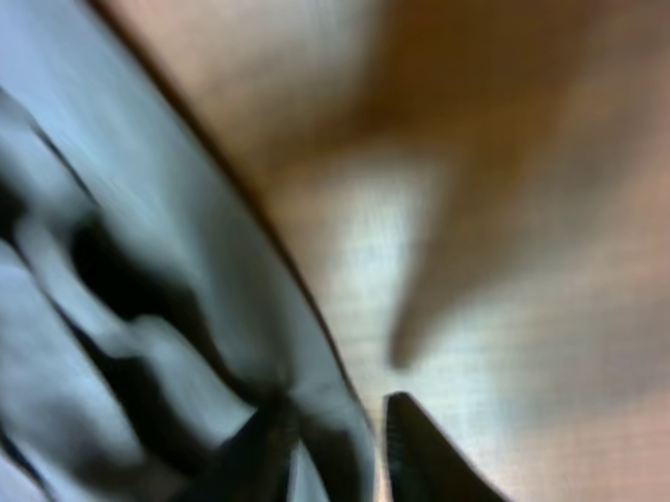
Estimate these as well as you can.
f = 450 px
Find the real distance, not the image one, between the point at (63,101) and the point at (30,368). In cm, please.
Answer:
roughly 7.8 centimetres
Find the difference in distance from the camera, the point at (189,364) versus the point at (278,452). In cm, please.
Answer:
roughly 2.6 centimetres
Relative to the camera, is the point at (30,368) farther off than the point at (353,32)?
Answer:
yep
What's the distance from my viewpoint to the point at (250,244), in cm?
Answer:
roughly 8.3 centimetres
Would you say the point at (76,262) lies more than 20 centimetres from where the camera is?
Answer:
nope
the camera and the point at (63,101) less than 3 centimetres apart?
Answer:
nope
